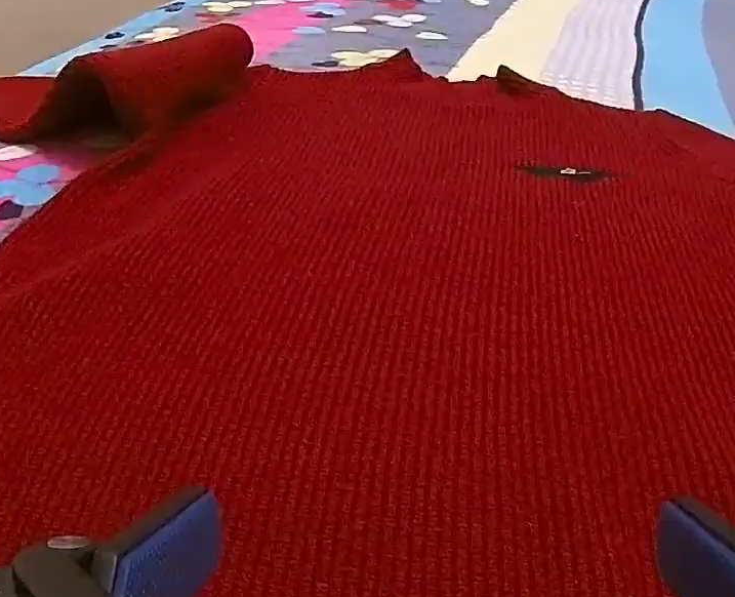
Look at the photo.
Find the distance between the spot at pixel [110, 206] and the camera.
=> Approximately 46 centimetres.
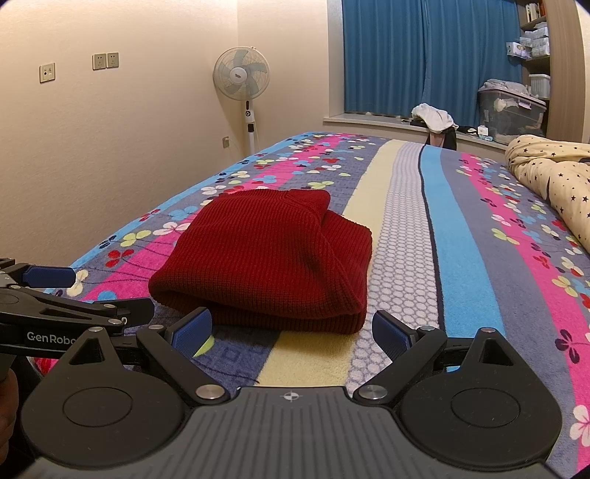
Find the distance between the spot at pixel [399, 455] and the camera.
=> Approximately 3 centimetres.
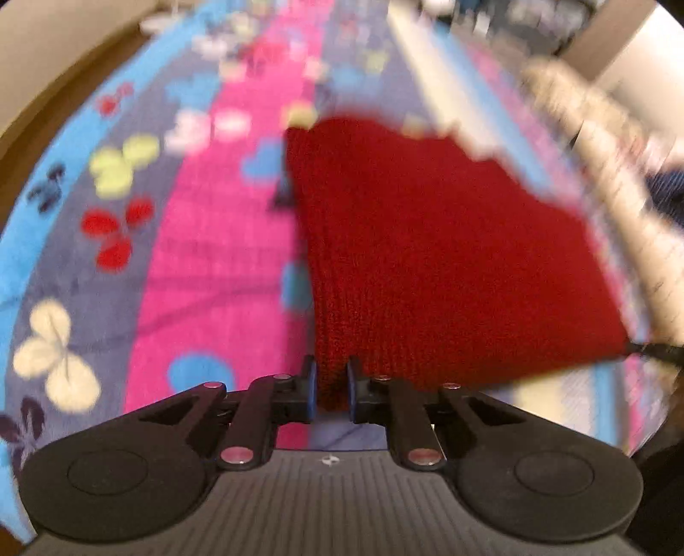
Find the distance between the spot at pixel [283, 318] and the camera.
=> Approximately 20 centimetres.
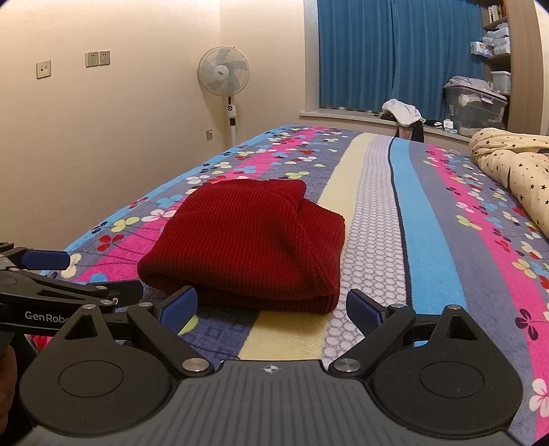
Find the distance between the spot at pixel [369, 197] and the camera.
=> Approximately 62 centimetres.
